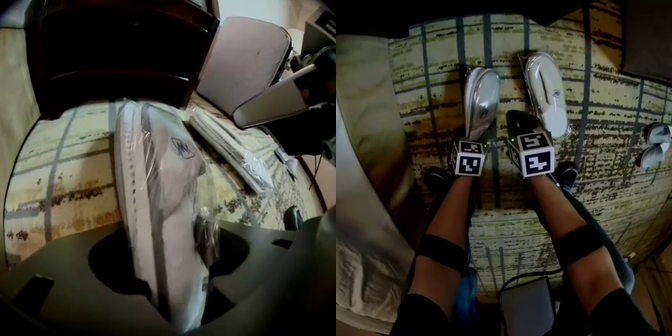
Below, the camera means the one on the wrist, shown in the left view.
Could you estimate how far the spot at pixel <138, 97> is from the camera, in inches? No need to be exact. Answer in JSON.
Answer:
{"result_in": 14}
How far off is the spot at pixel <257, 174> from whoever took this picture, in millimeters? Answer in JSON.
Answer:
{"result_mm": 185}
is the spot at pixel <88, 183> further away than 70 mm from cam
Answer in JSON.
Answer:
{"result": true}
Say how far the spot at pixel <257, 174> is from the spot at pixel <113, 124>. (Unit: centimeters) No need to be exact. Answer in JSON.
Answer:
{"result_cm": 38}
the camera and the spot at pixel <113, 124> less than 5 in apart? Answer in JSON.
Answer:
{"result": false}
